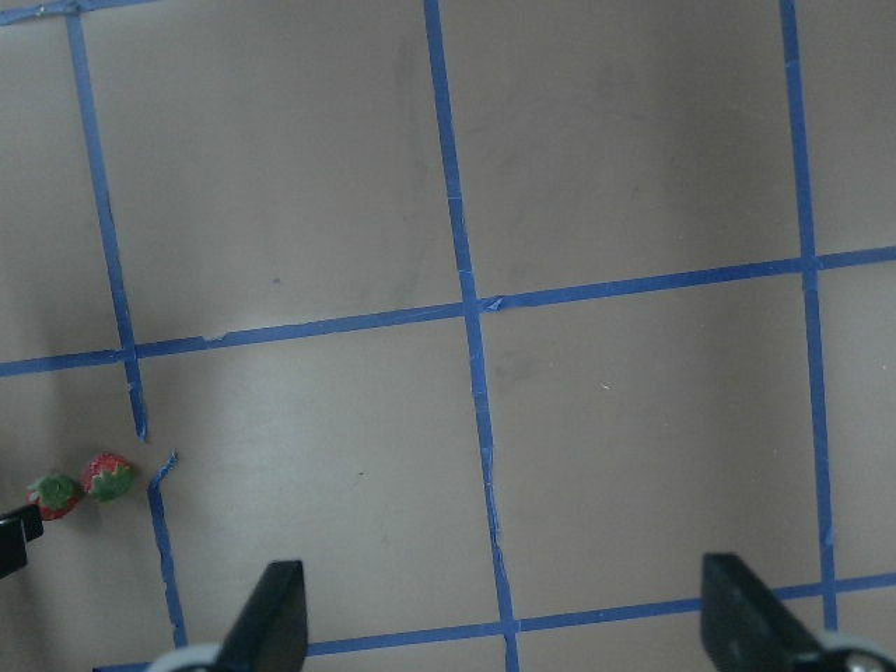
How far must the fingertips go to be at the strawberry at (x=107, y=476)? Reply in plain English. 0.370 m in a straight line.
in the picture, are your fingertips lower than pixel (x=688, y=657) No.
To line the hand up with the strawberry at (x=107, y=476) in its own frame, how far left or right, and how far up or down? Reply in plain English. Move 0.246 m left and 0.064 m down.
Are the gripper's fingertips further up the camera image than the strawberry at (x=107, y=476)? No.
